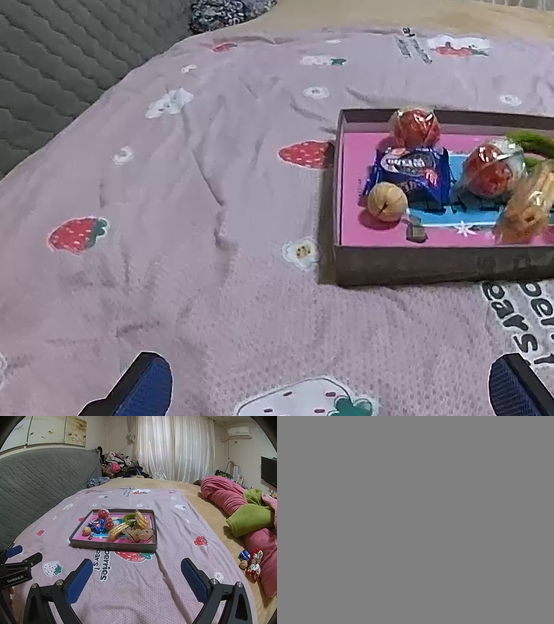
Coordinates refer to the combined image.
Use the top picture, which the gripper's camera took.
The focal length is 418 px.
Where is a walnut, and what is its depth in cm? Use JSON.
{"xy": [385, 202], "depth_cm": 33.4}
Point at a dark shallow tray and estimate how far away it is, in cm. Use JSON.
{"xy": [503, 262], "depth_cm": 29.2}
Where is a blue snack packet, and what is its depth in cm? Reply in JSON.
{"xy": [411, 168], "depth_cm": 36.9}
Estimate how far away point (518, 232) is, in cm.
32.0
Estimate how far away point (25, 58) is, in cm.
49.8
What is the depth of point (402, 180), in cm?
36.1
